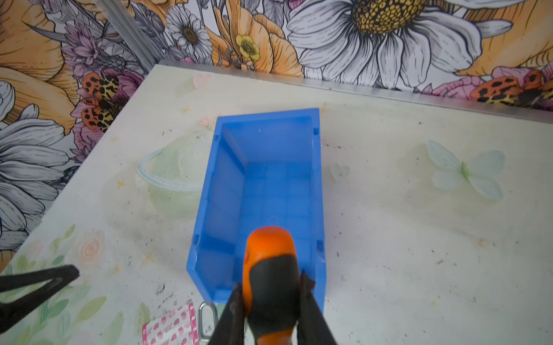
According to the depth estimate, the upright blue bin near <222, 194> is 285 mm from the camera.
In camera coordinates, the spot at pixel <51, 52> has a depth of 430 mm.
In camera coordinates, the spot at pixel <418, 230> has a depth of 286 mm.
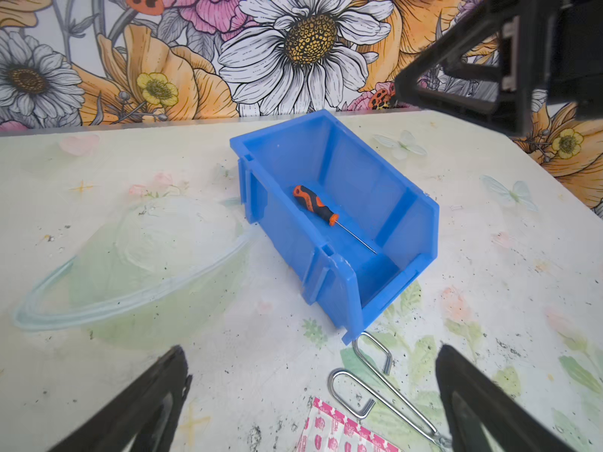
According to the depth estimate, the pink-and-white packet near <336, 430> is 248 mm from the camera.
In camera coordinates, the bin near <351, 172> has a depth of 360 mm.
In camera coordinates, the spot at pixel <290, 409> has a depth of 255 mm.
